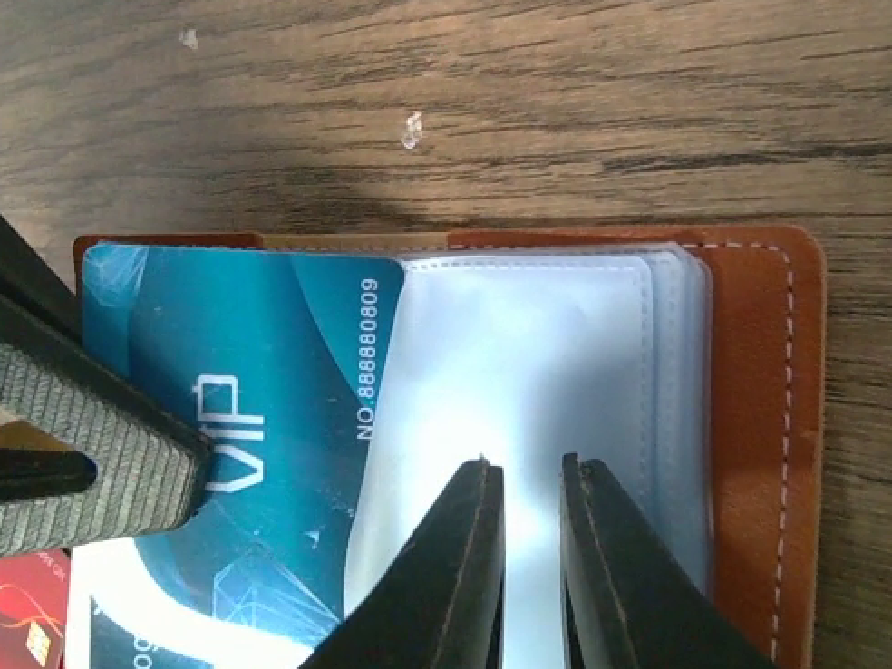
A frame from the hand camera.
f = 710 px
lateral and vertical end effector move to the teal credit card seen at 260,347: 1.8 inches left and 0.3 inches up
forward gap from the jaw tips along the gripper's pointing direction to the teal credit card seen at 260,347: 1.0 inches
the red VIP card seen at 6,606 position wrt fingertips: 5.9 inches left, 4.2 inches down and 2.5 inches forward
